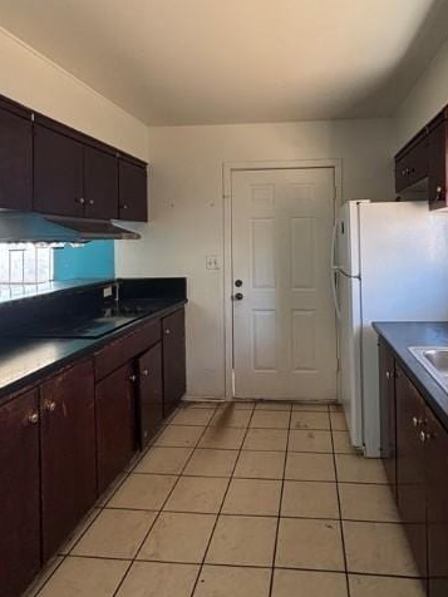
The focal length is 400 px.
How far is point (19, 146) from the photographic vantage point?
6.65 ft

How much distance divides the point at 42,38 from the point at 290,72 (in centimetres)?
133

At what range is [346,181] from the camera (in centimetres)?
325

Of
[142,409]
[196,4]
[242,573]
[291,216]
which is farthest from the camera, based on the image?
[291,216]

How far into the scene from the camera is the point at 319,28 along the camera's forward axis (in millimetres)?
1729

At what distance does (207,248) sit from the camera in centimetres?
357

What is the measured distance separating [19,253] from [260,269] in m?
1.98

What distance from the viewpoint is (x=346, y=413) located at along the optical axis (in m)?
3.01

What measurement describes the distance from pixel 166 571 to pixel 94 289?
1.94 m

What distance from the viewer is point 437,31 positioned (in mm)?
1680

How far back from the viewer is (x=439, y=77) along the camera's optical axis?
6.21 ft

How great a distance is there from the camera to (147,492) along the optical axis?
252cm

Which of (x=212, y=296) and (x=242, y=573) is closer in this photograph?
(x=242, y=573)

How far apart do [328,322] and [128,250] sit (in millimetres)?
1854

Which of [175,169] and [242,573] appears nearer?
[242,573]

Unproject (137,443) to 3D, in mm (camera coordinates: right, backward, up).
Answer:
(-519, -2815, -875)

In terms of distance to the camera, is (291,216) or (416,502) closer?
(416,502)

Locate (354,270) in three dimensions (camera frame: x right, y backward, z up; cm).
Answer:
(84, -249, 19)

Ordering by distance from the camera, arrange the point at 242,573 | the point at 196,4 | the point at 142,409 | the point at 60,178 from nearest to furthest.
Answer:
the point at 196,4 → the point at 242,573 → the point at 60,178 → the point at 142,409

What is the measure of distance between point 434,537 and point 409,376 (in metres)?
0.53

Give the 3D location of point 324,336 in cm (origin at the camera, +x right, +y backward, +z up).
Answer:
(88, -350, -30)

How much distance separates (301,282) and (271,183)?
2.96 feet

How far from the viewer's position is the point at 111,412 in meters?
2.45
